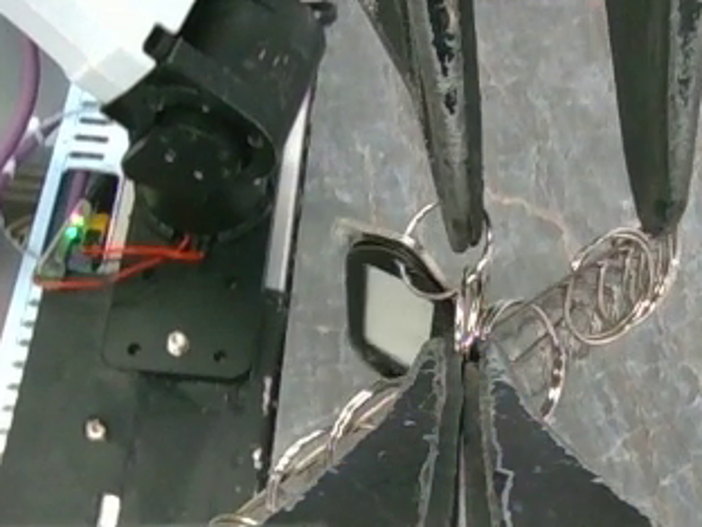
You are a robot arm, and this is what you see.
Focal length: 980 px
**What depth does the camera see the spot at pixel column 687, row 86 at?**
roughly 13.4 cm

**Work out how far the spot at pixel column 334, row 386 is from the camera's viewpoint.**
roughly 48.0 cm

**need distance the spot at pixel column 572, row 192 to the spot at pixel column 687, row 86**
roughly 41.2 cm

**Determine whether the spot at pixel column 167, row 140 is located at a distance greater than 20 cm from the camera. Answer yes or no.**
yes

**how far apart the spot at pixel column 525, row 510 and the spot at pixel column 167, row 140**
roughly 33.8 cm

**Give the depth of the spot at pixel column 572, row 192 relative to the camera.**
roughly 53.8 cm

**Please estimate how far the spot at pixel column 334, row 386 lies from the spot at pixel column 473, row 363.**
roughly 35.2 cm

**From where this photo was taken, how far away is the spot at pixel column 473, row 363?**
roughly 13.2 cm

